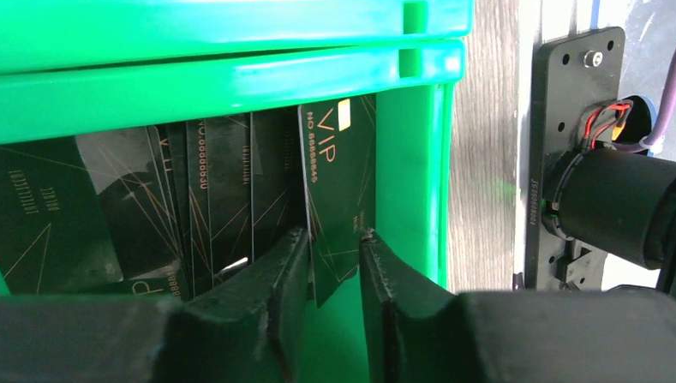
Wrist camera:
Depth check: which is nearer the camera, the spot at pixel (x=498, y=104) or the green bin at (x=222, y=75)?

green bin at (x=222, y=75)

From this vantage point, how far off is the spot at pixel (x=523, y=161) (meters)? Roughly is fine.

0.24

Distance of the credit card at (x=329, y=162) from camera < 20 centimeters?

yes

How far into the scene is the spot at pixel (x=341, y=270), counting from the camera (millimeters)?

160

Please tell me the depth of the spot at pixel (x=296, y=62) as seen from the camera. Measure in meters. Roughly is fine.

0.07

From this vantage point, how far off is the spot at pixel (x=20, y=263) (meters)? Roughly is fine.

0.12

